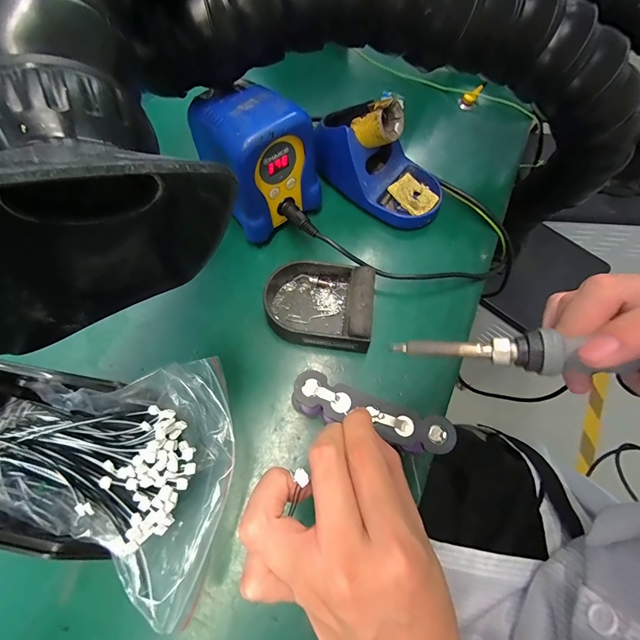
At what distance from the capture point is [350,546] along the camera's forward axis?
144 mm

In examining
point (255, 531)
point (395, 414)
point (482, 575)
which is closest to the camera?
point (255, 531)

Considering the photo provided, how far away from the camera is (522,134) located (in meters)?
0.45

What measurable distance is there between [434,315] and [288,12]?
0.27m

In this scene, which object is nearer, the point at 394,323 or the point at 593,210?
the point at 394,323

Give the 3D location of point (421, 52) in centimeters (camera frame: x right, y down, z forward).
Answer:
(8.6, -22.8, 28.9)

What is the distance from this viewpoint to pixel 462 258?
366mm

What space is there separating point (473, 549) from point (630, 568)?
0.14 meters

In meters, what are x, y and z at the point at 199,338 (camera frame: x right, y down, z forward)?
(-0.113, 0.018, 0.319)

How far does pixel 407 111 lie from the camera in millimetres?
446

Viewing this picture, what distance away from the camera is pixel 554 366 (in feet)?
0.51

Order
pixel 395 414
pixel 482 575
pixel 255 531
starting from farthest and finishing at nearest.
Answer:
pixel 482 575, pixel 395 414, pixel 255 531

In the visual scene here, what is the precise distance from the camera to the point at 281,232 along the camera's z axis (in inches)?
14.34

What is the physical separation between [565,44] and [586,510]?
0.48m

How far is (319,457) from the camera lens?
0.17m

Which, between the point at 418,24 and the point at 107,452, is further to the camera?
the point at 418,24

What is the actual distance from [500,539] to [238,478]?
298 mm

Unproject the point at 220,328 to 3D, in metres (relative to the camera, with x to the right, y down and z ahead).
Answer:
(-0.095, 0.008, 0.322)

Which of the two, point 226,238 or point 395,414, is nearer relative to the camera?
point 395,414

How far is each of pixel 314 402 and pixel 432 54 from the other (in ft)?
1.00

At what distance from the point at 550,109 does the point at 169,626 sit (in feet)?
1.72

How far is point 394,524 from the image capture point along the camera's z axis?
146mm

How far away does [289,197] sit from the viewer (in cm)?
33.8
